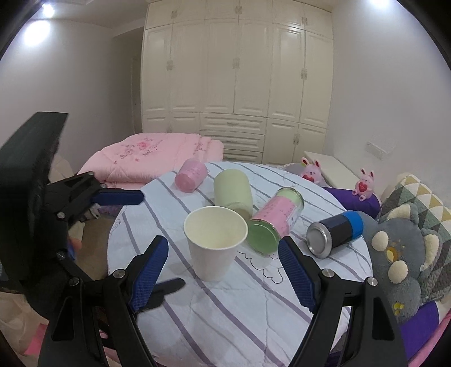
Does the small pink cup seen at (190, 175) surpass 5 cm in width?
Yes
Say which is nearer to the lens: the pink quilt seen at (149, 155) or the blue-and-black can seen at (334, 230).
The blue-and-black can
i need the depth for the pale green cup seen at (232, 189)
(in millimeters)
About 319 mm
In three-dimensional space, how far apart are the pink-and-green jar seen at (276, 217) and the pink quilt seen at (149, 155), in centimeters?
About 101.5 cm
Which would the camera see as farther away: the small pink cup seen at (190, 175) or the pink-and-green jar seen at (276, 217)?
The small pink cup
